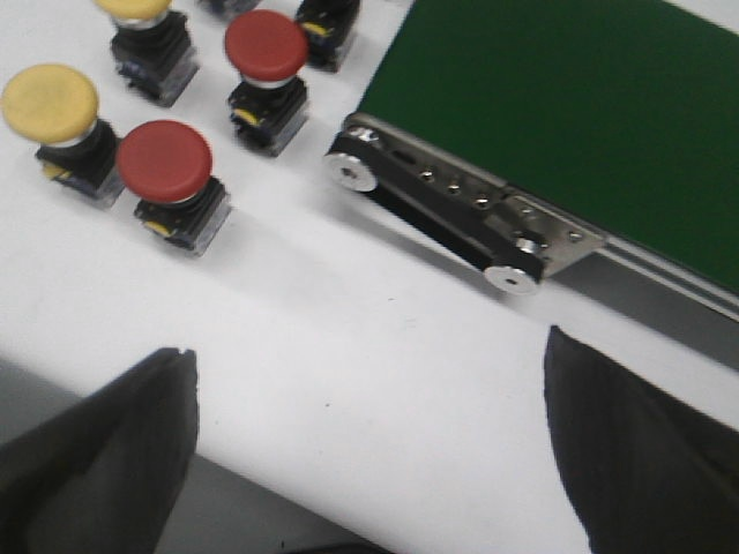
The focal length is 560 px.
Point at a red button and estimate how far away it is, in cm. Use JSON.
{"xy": [163, 158], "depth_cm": 24.1}
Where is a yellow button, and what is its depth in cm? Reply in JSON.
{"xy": [50, 100], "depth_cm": 23.9}
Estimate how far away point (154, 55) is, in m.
0.30
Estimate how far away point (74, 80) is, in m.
0.24
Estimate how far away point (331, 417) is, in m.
0.28
